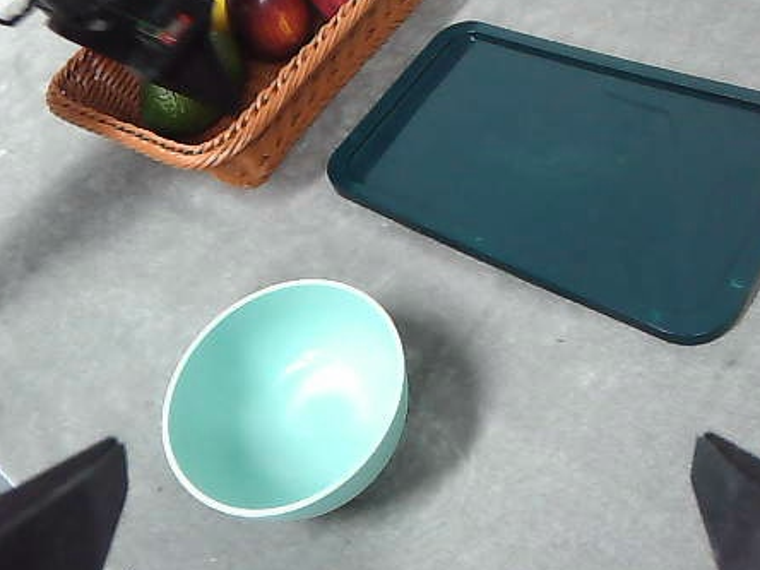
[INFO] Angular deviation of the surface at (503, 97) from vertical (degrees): 90
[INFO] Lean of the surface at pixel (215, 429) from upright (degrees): 26
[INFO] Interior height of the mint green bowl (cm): 5.4
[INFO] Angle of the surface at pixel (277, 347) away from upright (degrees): 22
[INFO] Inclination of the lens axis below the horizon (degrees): 52
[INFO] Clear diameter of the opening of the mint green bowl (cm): 11.0
